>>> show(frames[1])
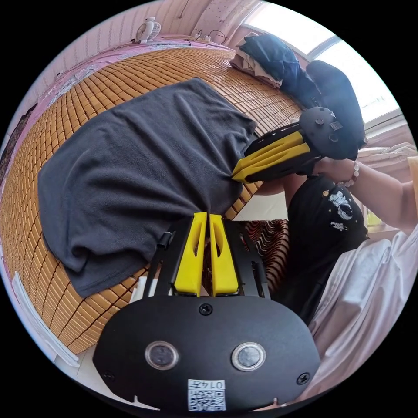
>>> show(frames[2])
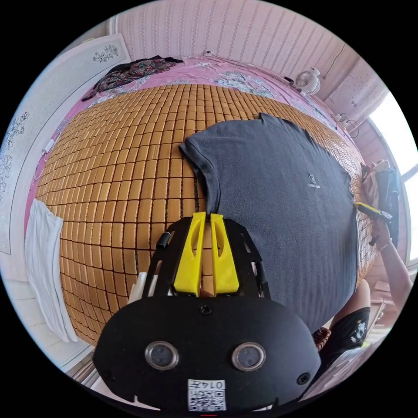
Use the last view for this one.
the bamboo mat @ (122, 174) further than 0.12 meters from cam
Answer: Yes.
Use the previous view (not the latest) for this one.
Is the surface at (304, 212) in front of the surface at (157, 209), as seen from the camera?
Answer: No.
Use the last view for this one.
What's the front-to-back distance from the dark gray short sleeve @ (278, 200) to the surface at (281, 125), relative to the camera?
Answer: I'd say 0.073 meters.
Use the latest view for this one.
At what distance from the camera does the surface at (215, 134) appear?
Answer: Around 0.226 meters.
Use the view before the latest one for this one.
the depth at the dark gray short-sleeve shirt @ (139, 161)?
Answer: The camera is 0.165 meters from the dark gray short-sleeve shirt @ (139, 161).
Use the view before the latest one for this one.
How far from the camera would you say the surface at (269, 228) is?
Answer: 0.320 meters, roughly.
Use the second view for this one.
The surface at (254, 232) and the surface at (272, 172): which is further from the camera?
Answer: Looks like the surface at (272, 172).
